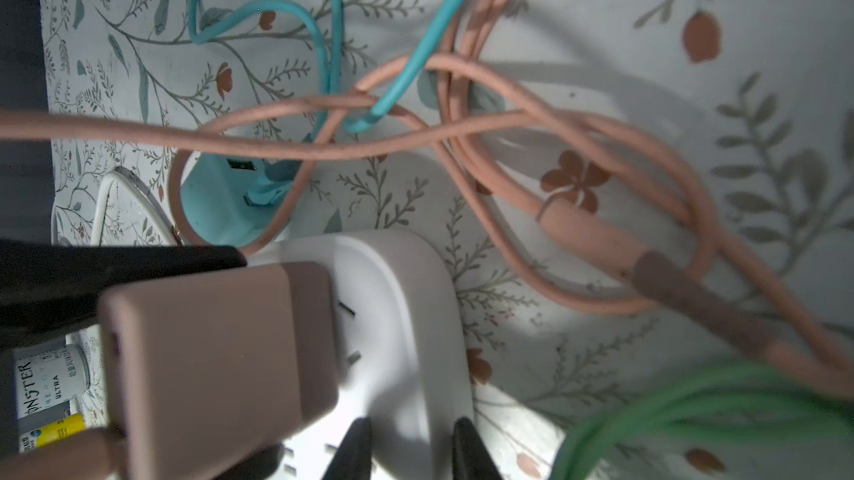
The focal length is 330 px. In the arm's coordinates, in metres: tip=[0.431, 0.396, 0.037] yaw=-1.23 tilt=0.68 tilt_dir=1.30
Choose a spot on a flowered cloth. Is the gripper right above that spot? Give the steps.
Flowered cloth: at (727, 215)
Spot straight below the gripper: (411, 436)
Gap right in the picture ≈ 0.067 m
Gap up in the picture ≈ 0.059 m
Picture right, in the arm's axes = (cos(yaw), sin(yaw)) = (cos(-1.23), sin(-1.23)) = (0.334, -0.942)
Picture up, in the arm's axes = (-sin(yaw), cos(yaw)) = (0.942, 0.334)
Move = gap right · picture right + gap up · picture up = 0.067 · (0.334, -0.942) + 0.059 · (0.942, 0.334) = (0.078, -0.043) m
Target = tip + move = (0.431, 0.396) + (0.078, -0.043) = (0.509, 0.353) m
Distance to move = √(0.078² + (-0.043)²) = 0.089 m
Lined up (within 0.02 m)? 0.089 ≥ 0.02, so no
